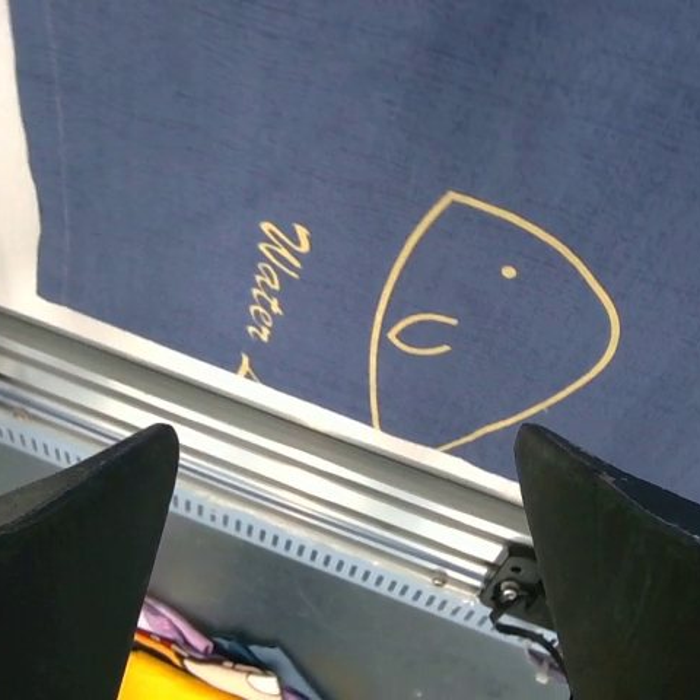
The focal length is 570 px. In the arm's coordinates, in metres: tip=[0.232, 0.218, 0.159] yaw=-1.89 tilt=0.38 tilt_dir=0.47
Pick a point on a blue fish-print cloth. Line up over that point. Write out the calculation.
Blue fish-print cloth: at (448, 219)
Where the gripper would land: (433, 229)
Offset right in the picture ≈ 0.006 m
Offset up in the picture ≈ 0.006 m
Picture right, in the arm's axes = (cos(yaw), sin(yaw)) = (cos(-1.89), sin(-1.89)) = (-0.314, -0.949)
Picture up, in the arm's axes = (-sin(yaw), cos(yaw)) = (0.949, -0.314)
Move = offset right * picture right + offset up * picture up = 0.006 * (-0.314, -0.949) + 0.006 * (0.949, -0.314) = (0.004, -0.008) m
New position = tip + move = (0.232, 0.218) + (0.004, -0.008) = (0.236, 0.210) m
Distance to move = sqrt(0.004^2 + (-0.008)^2) = 0.009 m
Already lined up (within 0.02 m)? 0.009 < 0.02, so yes
